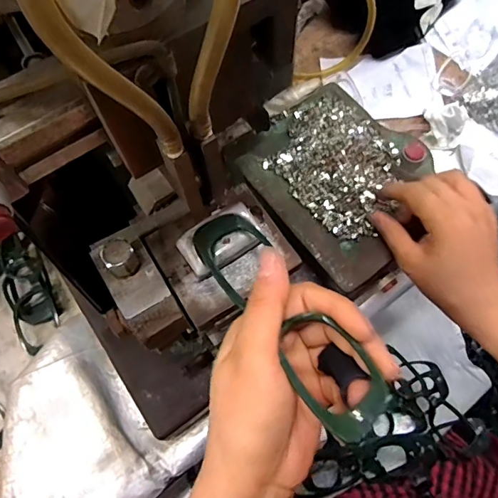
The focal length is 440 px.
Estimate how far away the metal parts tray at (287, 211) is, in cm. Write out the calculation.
Opposite edges: (273, 125), (389, 267)
Physical span ~ 18.8 cm
Span in the image = sqrt((389 - 273)**2 + (267 - 125)**2) = 183 px
Distance from the camera = focal length * physical span / span in the image = 440 * 18.8 / 183 = 45.2 cm
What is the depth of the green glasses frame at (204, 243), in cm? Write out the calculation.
Opposite edges: (204, 223), (372, 428)
Physical span ~ 14.8 cm
Span in the image = sqrt((372 - 204)**2 + (428 - 223)**2) = 265 px
Distance from the camera = focal length * physical span / span in the image = 440 * 14.8 / 265 = 24.6 cm
